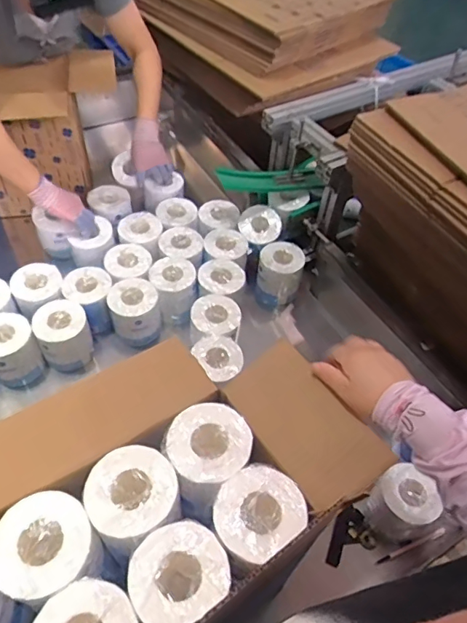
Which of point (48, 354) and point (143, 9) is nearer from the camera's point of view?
point (48, 354)

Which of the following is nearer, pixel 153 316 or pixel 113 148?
pixel 153 316

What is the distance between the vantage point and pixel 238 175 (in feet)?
4.07

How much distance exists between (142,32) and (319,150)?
52.1 cm

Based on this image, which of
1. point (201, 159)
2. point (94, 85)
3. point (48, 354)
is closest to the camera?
point (48, 354)

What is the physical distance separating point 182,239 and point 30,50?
52.7cm

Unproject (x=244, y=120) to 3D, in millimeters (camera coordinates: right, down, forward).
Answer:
(31, -556, 1405)

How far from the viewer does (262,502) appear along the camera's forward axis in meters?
0.52

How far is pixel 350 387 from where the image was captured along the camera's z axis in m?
0.56

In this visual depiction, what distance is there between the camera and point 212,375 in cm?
89.9

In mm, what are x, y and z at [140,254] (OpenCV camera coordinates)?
(-208, -127, 1071)

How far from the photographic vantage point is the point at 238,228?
118.6 cm

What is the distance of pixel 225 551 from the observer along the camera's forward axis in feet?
1.65

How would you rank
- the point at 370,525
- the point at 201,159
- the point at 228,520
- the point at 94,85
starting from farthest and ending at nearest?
the point at 201,159 > the point at 94,85 > the point at 370,525 > the point at 228,520

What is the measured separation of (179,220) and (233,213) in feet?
0.45

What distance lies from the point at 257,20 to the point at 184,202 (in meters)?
0.49

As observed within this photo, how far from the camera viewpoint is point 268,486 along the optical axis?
1.769 ft

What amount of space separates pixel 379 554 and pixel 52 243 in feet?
3.13

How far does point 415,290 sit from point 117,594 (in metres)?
0.81

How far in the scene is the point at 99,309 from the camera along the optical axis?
39.61 inches

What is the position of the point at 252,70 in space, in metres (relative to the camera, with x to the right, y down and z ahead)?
(0.050, -0.626, 1.252)

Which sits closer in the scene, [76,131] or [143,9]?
[76,131]

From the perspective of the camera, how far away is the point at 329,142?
1105mm
